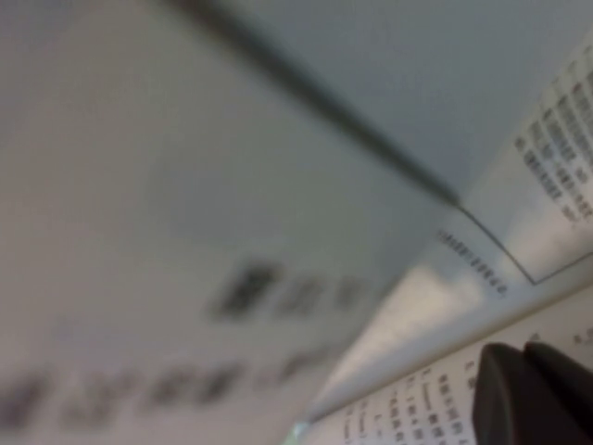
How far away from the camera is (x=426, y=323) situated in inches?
6.28

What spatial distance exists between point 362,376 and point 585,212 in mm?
77

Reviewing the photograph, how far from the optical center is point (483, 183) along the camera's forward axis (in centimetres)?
14.9

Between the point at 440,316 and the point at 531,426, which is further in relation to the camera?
the point at 440,316

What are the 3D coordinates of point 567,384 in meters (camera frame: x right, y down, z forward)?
(0.047, 0.026, 0.097)

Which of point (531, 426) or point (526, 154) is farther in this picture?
point (526, 154)

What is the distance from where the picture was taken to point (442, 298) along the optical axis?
0.515 feet

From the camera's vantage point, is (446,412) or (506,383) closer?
(506,383)

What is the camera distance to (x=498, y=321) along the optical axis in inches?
6.03

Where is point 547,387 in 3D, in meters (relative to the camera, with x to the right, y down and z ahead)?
(0.043, 0.026, 0.096)

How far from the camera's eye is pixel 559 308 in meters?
0.145

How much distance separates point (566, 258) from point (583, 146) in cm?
2.8

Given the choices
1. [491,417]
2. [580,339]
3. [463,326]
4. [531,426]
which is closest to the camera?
[531,426]

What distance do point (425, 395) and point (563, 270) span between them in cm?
4.9

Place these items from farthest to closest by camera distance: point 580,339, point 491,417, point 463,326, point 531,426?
point 463,326 > point 580,339 > point 491,417 > point 531,426

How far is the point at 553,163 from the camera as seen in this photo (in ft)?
0.465

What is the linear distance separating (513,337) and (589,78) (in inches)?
2.64

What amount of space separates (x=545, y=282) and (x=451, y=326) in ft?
0.089

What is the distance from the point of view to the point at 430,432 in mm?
150

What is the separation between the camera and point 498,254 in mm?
150

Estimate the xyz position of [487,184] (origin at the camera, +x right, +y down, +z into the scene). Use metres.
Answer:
(0.051, -0.013, 0.148)

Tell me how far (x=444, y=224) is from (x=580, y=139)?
0.038 m

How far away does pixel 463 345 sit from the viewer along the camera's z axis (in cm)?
15.8
